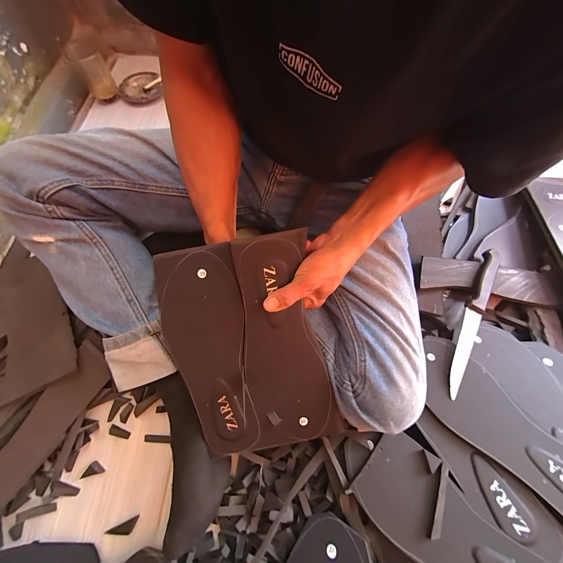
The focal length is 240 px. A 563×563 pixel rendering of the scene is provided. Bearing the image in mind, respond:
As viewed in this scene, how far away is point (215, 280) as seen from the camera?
0.291 meters

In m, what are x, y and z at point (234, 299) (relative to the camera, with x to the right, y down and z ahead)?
(-0.056, 0.022, 0.293)

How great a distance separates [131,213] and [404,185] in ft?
1.209

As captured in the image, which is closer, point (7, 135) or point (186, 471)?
point (186, 471)

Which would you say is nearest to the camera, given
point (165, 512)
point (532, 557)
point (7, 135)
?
point (532, 557)

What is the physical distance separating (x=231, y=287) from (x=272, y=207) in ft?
0.502

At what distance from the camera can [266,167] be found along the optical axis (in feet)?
1.166

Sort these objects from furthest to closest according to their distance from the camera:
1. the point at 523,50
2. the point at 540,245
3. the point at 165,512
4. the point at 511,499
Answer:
the point at 540,245 → the point at 165,512 → the point at 511,499 → the point at 523,50

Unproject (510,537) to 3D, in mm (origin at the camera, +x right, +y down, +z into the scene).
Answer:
(241, 269, 256)

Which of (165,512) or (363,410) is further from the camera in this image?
(165,512)

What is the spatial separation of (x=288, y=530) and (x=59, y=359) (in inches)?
15.17

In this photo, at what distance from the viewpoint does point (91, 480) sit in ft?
1.125

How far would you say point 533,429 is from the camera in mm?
305

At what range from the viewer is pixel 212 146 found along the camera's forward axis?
0.905ft

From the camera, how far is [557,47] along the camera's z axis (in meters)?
0.148

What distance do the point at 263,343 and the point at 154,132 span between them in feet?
1.130

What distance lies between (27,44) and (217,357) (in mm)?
809

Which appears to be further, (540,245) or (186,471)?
(540,245)

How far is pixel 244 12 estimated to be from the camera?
21.3 centimetres

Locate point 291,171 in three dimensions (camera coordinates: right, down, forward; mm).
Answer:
(14, -154, 341)

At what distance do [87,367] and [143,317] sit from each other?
0.125 meters

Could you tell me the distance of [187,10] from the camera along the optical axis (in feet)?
0.687

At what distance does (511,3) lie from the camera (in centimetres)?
15.9
